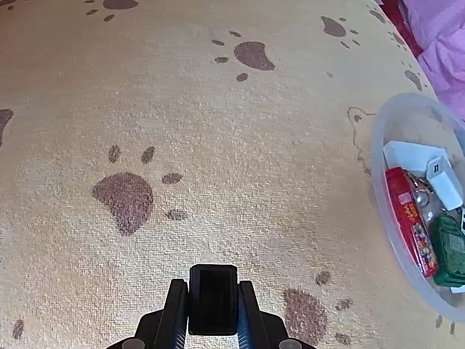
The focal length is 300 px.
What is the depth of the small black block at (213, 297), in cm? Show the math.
True size ≈ 2.8 cm
Endpoints: (213, 336), (214, 264)
Size in pixels = √((214 - 213)² + (336 - 264)²) = 72 px
Depth = focal length × true size / size in pixels = 300 × 2.8 / 72 = 11.7 cm
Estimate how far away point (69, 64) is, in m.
0.23
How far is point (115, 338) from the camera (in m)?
0.17
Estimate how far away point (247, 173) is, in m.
0.22
